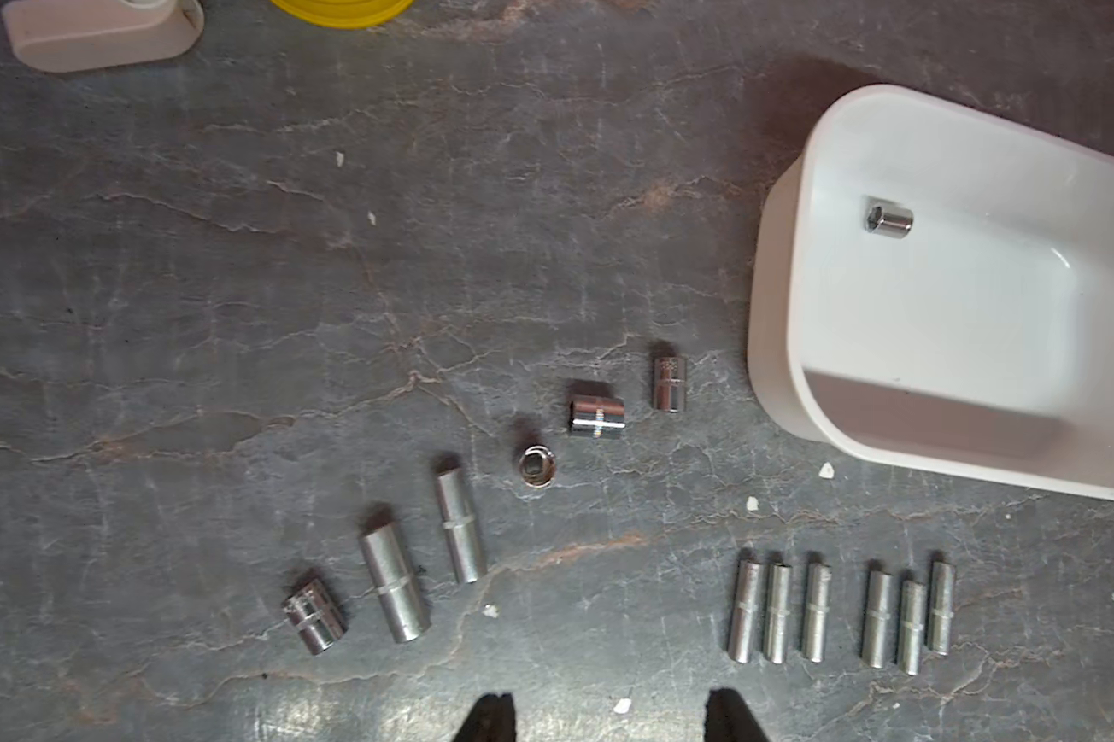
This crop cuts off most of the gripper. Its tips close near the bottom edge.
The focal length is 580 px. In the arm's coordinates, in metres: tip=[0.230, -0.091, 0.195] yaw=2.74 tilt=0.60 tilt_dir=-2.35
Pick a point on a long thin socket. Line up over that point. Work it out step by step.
Long thin socket: pixel (383, 541)
Where the gripper would land: (512, 540)
Gap right in the image ≈ -0.057 m
Gap up in the image ≈ 0.004 m
Image right, in the arm's axes = (cos(yaw), sin(yaw)) = (cos(2.74), sin(2.74)) = (-0.920, 0.391)
Image up, in the arm's axes = (-sin(yaw), cos(yaw)) = (-0.391, -0.920)
Move = gap right × image right + gap up × image up = -0.057 × (-0.920, 0.391) + 0.004 × (-0.391, -0.920) = (0.051, -0.026) m
Target = tip + move = (0.230, -0.091) + (0.051, -0.026) = (0.281, -0.117) m
Length of the move = √(0.051² + (-0.026)²) = 0.057 m
Lined up to begin with (within 0.02 m)? 0.057 ≥ 0.02, so no
